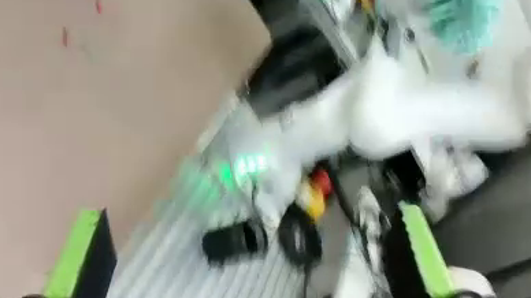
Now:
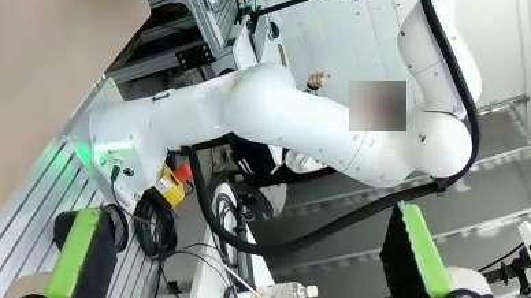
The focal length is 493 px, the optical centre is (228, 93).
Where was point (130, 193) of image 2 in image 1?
[272, 209]
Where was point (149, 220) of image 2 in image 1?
[293, 233]
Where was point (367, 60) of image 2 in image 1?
[508, 55]
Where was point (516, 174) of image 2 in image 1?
out of view
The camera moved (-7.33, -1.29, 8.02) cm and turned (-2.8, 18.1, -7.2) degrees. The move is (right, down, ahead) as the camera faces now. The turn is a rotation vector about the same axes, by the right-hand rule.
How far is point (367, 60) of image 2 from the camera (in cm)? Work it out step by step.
Same point in image 1: (508, 55)
Lens distortion: too large to triangulate
Depth by eye ≈ 394.1 cm
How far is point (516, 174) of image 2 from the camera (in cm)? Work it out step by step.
Same point in image 1: out of view, so can't triangulate
Depth by eye ≈ 337.8 cm
